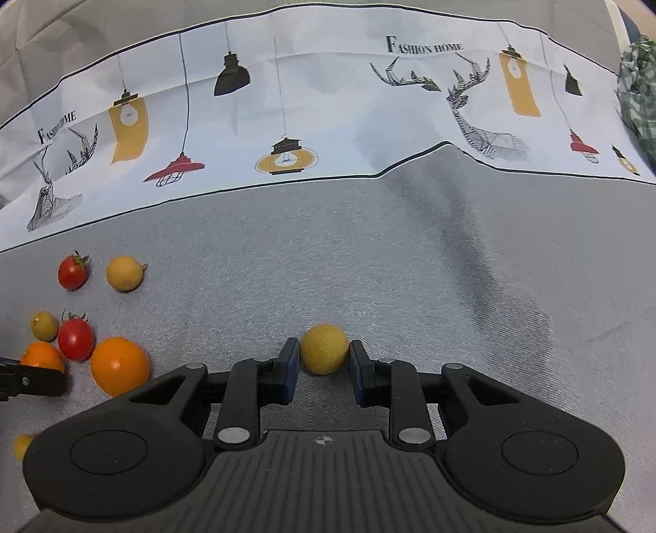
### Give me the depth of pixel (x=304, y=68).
0.347 m.

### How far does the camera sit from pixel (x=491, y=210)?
0.218 m.

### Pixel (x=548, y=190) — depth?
0.263 m.

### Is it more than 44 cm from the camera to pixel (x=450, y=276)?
No.

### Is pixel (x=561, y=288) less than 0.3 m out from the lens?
Yes.

